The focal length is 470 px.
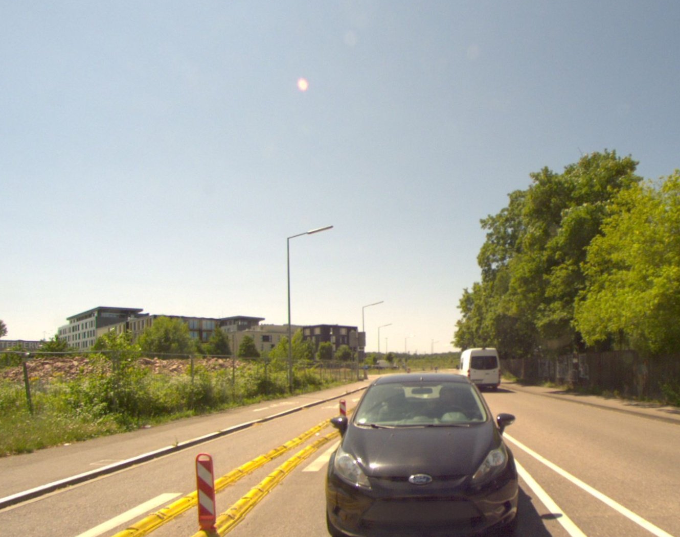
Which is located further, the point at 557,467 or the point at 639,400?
the point at 639,400

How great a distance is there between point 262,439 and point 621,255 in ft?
44.9

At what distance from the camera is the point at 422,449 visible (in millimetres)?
3871

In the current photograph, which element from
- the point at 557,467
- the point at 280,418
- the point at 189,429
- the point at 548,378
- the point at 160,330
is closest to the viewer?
the point at 557,467

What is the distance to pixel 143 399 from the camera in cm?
1409

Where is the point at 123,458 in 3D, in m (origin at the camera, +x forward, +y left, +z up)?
(9.04, 3.91, -3.55)

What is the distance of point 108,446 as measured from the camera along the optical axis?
34.1ft

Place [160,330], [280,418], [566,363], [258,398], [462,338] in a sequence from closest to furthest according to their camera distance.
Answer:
[280,418] → [258,398] → [566,363] → [462,338] → [160,330]

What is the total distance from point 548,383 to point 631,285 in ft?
51.2

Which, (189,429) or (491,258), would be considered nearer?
(189,429)

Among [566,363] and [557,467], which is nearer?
[557,467]

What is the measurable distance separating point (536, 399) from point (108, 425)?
17.1 m

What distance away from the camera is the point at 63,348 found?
68.8 m

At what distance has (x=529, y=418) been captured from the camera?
13.4m

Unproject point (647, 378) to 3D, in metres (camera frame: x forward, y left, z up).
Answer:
(16.08, -12.18, -4.11)

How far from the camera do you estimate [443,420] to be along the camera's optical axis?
526 cm

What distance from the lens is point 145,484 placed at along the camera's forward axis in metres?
7.22

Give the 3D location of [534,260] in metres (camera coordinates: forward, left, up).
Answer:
(23.43, -10.21, 0.50)

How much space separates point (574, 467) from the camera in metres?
6.42

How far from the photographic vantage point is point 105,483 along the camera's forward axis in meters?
7.41

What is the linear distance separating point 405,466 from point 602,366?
2050cm

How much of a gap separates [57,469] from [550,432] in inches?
395

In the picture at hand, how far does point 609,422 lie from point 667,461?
18.3 ft
